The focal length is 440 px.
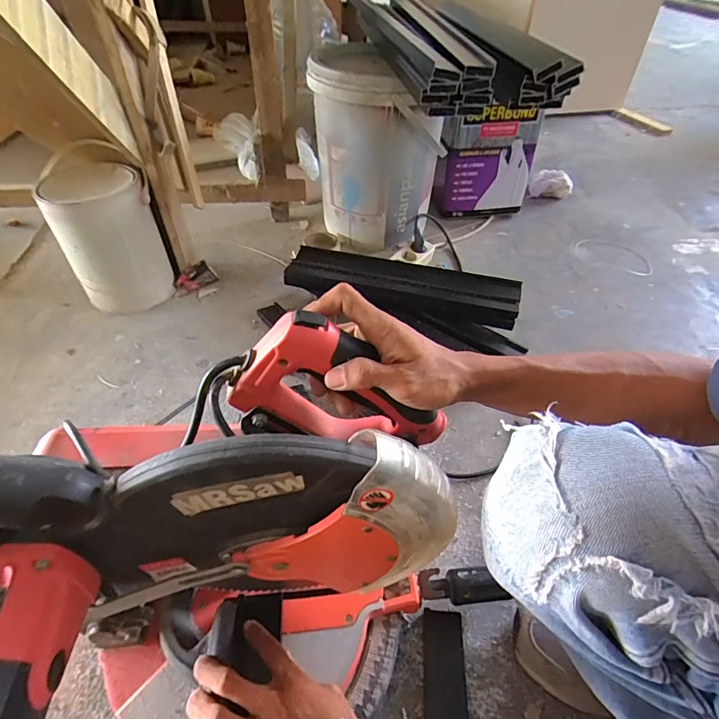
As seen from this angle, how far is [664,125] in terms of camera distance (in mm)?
1631

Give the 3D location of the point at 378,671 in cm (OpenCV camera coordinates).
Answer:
(1.9, 31.8, 43.4)

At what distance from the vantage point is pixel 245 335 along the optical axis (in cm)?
87.2

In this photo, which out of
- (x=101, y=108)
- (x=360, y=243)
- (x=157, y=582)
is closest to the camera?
(x=157, y=582)

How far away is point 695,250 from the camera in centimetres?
105.9

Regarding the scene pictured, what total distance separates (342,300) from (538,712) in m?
0.480

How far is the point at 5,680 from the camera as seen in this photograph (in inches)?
10.16

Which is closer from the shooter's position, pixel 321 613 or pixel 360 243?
pixel 321 613

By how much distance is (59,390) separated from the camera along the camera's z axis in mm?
763

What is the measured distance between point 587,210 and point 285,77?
0.863 m

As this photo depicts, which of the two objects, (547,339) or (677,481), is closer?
(677,481)

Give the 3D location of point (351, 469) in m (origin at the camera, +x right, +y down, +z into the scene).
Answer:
(-0.005, 0.074, 0.290)

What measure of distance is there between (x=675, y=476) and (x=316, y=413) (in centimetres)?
27.6

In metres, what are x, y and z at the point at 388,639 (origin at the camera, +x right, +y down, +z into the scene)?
(0.031, 0.298, 0.455)

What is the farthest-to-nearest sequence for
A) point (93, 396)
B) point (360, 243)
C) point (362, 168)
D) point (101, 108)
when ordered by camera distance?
1. point (360, 243)
2. point (362, 168)
3. point (93, 396)
4. point (101, 108)

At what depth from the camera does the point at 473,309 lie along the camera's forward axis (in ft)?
2.659

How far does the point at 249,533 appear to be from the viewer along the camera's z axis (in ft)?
1.088

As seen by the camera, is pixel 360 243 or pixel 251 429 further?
pixel 360 243

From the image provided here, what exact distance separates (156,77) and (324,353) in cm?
68.2

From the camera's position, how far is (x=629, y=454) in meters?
0.221

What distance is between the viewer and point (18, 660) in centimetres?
26.8

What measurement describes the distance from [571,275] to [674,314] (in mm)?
225

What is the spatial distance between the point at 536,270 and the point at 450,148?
36.2cm
